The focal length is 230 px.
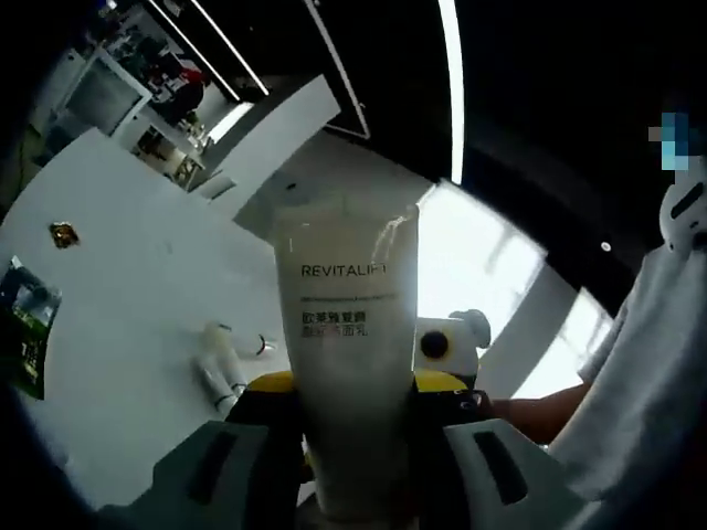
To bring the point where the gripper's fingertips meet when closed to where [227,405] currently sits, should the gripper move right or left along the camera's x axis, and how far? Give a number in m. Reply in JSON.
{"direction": "left", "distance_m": 0.172}

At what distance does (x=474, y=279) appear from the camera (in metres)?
2.424

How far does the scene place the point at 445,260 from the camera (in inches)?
101.17

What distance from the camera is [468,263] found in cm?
249.4

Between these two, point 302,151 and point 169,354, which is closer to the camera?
point 169,354

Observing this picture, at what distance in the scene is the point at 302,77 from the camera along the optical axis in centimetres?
238.6

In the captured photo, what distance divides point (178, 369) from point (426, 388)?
335mm

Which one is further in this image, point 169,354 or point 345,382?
point 169,354

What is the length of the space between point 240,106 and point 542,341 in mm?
6945

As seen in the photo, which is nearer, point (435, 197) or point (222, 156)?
point (222, 156)

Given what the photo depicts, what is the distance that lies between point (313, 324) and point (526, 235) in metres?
3.176

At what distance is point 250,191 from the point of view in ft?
9.011

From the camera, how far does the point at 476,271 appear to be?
8.019ft

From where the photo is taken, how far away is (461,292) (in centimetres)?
242.0

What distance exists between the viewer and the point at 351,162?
3288mm

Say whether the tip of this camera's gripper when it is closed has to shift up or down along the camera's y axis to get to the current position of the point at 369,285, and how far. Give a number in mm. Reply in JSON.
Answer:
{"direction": "up", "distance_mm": 44}

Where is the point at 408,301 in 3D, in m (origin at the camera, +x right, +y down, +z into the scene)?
(0.016, 0.012, 0.075)

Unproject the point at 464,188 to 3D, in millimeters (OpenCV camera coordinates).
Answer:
(1426, -1025, 2798)

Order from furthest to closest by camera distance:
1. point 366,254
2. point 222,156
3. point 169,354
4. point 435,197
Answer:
point 435,197 > point 222,156 > point 169,354 > point 366,254

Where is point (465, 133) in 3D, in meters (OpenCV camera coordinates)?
(1.000, -1.225, 1.766)

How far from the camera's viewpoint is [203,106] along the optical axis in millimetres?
3352

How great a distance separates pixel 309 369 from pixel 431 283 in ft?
8.519

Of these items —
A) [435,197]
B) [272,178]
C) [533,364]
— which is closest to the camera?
[533,364]

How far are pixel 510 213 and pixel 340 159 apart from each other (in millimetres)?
2572

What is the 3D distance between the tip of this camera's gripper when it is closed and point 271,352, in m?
0.410

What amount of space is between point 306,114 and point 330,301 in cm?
327.1

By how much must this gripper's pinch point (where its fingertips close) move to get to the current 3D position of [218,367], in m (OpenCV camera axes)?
(-0.206, 0.102, 0.156)
